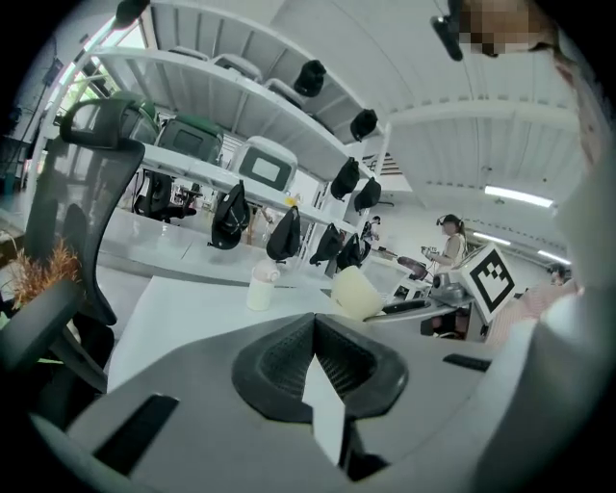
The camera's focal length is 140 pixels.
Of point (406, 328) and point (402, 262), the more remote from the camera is point (402, 262).
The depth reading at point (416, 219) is 3.7 m.
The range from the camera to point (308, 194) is 3.7 m.
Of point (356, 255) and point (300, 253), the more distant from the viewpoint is point (300, 253).
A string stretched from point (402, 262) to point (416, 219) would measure 2.9 m.
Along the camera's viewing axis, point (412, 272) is 1.0 m out.
